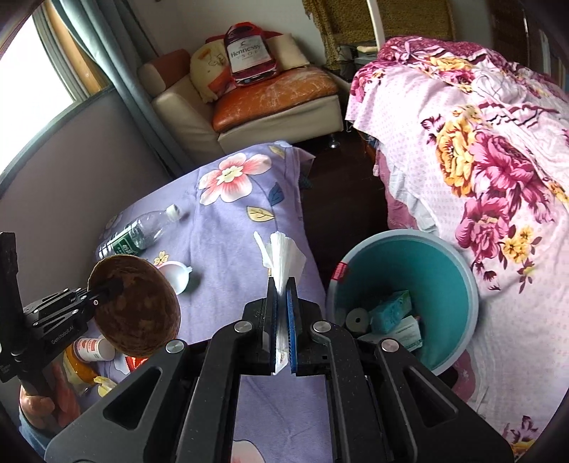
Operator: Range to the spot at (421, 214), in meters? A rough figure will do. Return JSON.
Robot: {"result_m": 0.42}
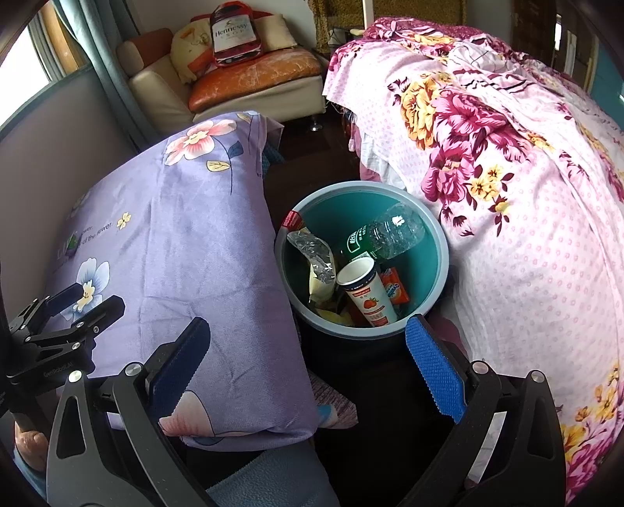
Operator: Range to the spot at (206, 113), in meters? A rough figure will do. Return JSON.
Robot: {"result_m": 0.90}
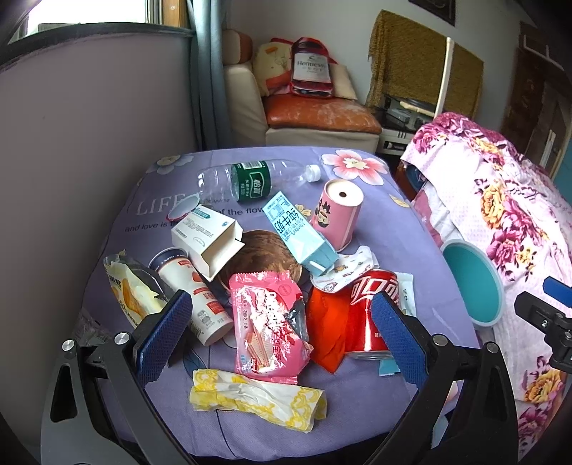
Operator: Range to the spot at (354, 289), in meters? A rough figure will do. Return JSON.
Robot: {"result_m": 0.23}
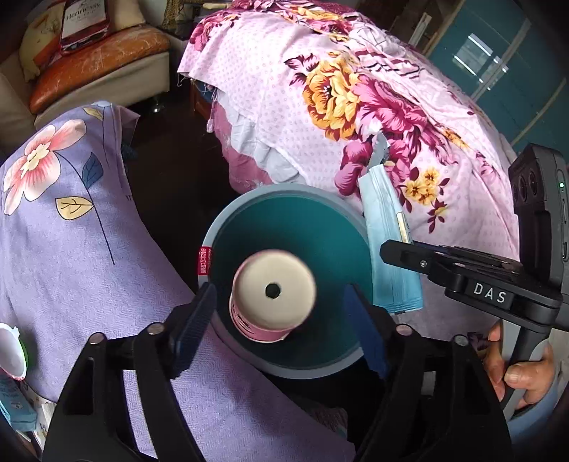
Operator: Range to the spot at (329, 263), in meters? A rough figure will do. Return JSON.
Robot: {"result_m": 0.37}
